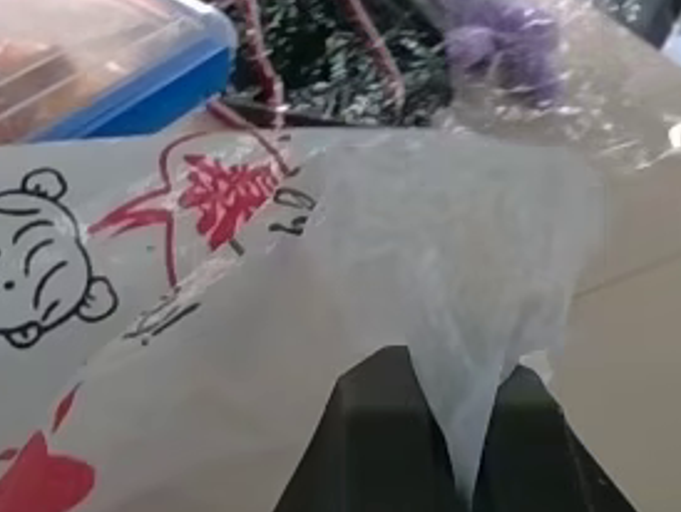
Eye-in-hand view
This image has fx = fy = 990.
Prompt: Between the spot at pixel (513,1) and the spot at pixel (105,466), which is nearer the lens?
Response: the spot at pixel (105,466)

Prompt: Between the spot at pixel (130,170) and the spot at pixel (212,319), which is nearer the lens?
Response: the spot at pixel (212,319)

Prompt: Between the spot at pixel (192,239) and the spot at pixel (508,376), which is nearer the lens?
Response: the spot at pixel (508,376)

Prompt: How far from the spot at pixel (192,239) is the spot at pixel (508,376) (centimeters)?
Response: approximately 6.3 centimetres

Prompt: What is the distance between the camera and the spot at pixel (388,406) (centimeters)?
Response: approximately 7.7 centimetres

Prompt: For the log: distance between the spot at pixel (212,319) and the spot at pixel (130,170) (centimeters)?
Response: approximately 3.7 centimetres

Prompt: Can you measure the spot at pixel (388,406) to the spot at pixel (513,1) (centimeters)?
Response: approximately 54.1 centimetres

